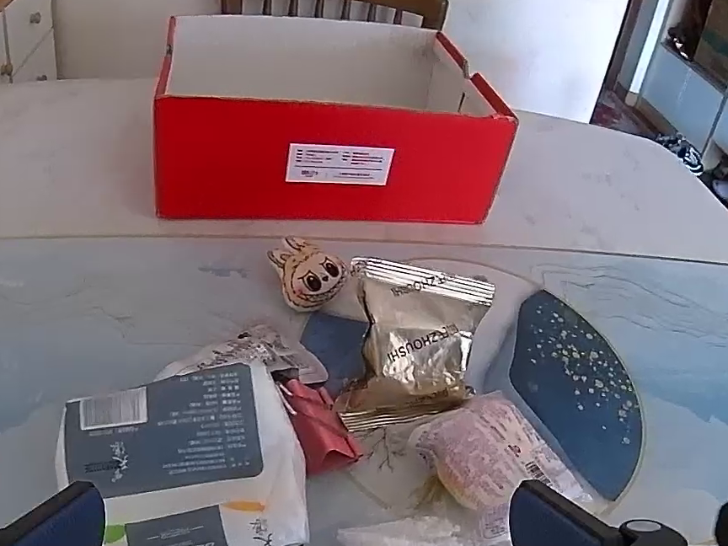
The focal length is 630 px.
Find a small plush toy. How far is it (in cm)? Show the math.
Pixel: (313, 275)
Edges: (280, 248), (331, 298)
Span in the image = √((331 − 280)² + (298 − 248)²) = 71 px
Actual span ≈ 5.0 cm
Depth = focal length × actual span / span in the image = 630 × 5.0 / 71 = 44.4 cm
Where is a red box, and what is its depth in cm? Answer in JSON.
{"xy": [280, 119], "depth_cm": 43.0}
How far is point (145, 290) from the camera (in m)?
0.432
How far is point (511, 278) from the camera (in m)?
0.485
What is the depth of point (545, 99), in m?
1.384
